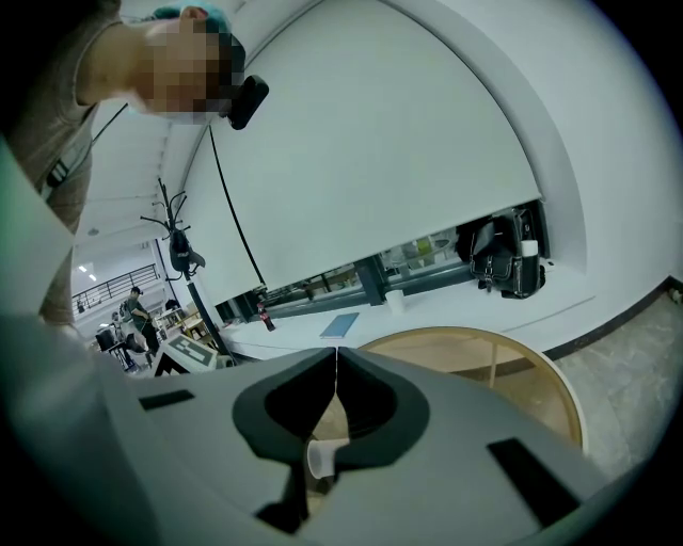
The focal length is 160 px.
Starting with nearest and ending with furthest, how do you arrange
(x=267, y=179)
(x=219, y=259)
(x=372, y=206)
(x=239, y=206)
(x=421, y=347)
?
(x=421, y=347) → (x=372, y=206) → (x=267, y=179) → (x=239, y=206) → (x=219, y=259)

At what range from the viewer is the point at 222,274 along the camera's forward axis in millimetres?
1626

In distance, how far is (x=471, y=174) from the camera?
465 mm

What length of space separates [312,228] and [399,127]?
2.138 feet

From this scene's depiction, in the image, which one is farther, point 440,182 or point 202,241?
point 202,241

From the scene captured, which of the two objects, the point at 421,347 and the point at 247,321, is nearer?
the point at 421,347

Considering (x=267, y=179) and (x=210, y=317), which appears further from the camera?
(x=210, y=317)

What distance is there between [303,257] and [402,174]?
2.274ft

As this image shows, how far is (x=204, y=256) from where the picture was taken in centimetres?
178.2

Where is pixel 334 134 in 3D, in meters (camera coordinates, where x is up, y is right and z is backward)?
(0.672, -0.022, -0.645)

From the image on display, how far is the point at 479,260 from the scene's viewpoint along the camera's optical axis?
1.738 feet

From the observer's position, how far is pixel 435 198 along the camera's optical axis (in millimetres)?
562

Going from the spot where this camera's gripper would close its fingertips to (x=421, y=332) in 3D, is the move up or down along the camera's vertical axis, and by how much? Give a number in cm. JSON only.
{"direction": "down", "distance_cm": 13.3}

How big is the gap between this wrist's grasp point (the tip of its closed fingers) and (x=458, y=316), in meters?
0.617

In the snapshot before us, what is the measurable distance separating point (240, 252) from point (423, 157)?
4.800ft

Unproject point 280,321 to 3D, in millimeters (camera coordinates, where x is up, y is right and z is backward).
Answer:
(-441, -533, -1382)

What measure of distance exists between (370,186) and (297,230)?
49.3cm

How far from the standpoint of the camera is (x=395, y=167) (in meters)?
0.591

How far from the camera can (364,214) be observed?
2.366 ft

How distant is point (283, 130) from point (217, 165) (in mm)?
905

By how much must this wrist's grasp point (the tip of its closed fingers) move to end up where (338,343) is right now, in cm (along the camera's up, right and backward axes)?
(-29.6, 0.5, -64.8)

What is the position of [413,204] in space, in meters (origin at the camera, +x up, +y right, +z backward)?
(0.287, 0.310, -0.610)

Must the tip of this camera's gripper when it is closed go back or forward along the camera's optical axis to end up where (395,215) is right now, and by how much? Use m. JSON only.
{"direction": "forward", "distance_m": 0.554}

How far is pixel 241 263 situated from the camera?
1.349 metres

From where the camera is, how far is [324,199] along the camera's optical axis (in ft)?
2.574

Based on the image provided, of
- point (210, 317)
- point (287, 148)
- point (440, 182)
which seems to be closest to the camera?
point (440, 182)

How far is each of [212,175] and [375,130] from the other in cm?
156.1
